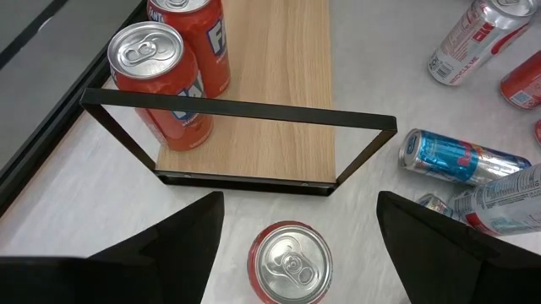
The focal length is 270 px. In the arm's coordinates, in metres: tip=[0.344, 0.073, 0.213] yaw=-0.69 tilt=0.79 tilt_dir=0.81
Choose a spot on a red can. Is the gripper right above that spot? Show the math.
Red can: at (291, 262)
Going straight down, the gripper lands at: (278, 239)
Offset right in the picture: about 0.008 m
Offset up in the picture: about -0.016 m
Picture right, in the arm's axes = (cos(yaw), sin(yaw)) = (cos(-0.69), sin(-0.69)) = (0.771, -0.637)
Picture up, in the arm's axes = (-sin(yaw), cos(yaw)) = (0.637, 0.771)
Move = offset right * picture right + offset up * picture up = 0.008 * (0.771, -0.637) + (-0.016) * (0.637, 0.771) = (-0.004, -0.017) m
Goal = tip + move = (0.344, 0.073) + (-0.004, -0.017) = (0.340, 0.056) m
Length of the move = sqrt((-0.004)^2 + (-0.017)^2) = 0.017 m
Lined up (within 0.02 m)? 0.017 < 0.02, so yes
